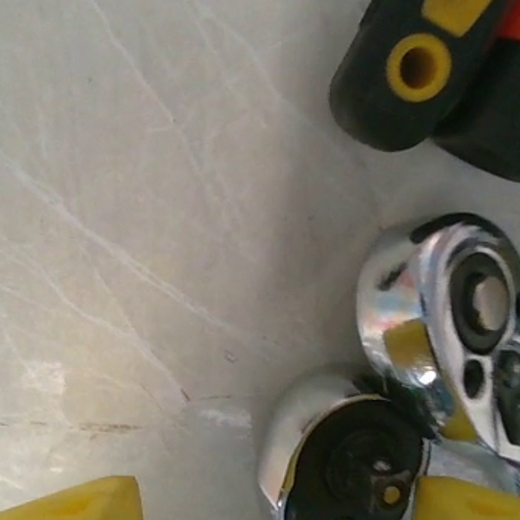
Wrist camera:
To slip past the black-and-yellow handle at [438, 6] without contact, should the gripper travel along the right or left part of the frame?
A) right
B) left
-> B) left
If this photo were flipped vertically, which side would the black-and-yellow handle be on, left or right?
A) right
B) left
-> A) right
